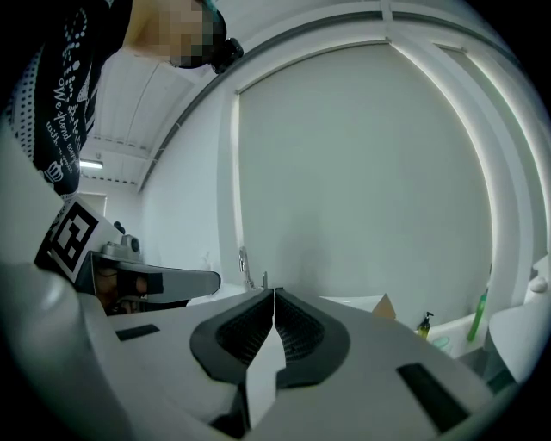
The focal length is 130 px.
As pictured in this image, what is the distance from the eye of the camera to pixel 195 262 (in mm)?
821

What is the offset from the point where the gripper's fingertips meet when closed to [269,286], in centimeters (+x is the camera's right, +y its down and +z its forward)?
(-3.6, 34.7, 65.0)

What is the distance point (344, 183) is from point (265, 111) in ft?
2.67

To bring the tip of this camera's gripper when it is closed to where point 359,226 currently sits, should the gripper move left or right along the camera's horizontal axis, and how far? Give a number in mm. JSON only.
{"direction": "right", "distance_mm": 399}

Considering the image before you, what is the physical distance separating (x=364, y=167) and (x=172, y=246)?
1.60 m

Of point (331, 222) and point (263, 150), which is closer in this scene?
point (331, 222)

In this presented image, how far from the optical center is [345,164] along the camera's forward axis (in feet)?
1.90

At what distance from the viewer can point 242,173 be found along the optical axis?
88.4 cm

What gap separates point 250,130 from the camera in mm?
876

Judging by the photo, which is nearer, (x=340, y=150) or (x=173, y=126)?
(x=340, y=150)

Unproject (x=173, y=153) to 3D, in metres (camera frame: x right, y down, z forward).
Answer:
(-1.263, -0.842, 1.249)

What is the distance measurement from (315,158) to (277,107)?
0.55 metres

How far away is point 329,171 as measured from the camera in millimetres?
617

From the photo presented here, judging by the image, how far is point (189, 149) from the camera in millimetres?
1008

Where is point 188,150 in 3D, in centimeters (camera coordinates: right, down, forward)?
(-85.1, -69.5, 102.6)

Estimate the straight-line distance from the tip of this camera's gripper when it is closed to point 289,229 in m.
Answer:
0.61

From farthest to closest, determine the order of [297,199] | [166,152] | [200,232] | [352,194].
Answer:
[166,152] → [200,232] → [297,199] → [352,194]

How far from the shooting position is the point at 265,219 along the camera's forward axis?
783 mm

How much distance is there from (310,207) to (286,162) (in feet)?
1.01

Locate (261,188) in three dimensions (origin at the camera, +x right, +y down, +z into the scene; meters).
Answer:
(-0.093, -0.214, 0.806)

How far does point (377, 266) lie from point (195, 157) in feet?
4.70

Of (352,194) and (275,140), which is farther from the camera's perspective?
(275,140)

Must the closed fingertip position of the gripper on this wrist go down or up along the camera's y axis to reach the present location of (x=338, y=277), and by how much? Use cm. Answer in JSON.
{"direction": "down", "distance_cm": 22.7}

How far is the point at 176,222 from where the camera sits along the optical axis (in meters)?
1.01

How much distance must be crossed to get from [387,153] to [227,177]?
3.128ft

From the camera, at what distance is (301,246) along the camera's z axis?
678 mm

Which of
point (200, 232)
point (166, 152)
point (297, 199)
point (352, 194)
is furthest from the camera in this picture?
point (166, 152)
